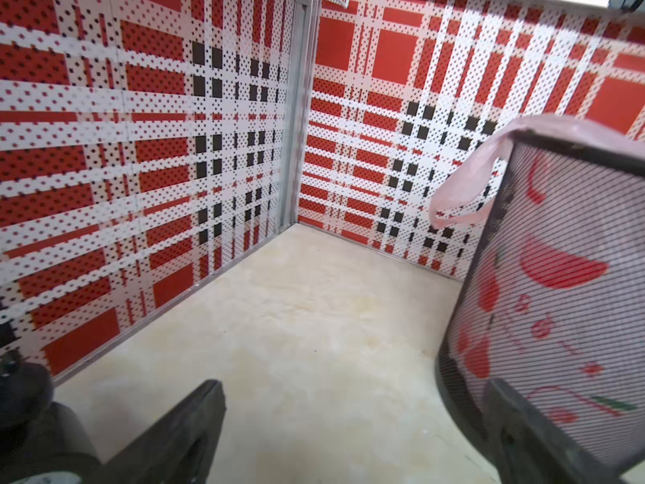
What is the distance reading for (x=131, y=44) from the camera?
0.282m

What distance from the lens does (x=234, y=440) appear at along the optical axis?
24.5 cm

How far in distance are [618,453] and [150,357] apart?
17.16 inches

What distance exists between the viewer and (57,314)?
0.986 feet

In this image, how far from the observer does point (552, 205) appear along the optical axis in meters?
0.174

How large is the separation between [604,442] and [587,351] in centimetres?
9.5

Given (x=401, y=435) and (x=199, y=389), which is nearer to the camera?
(x=199, y=389)

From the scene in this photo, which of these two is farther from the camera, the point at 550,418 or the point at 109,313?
the point at 109,313

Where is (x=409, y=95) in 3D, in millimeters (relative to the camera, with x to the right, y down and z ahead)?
(164, -255, 487)

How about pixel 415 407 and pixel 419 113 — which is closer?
pixel 415 407

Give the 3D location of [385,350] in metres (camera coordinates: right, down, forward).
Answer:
(0.085, 0.133, 0.350)

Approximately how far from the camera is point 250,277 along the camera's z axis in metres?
0.437

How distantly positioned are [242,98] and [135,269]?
0.273 metres

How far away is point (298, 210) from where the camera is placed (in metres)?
0.671

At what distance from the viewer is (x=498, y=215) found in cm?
22.8

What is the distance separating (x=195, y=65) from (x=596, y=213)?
0.422 meters

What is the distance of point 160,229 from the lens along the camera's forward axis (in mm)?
380

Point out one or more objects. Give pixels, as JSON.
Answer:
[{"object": "black mesh bin", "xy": [588, 272]}]
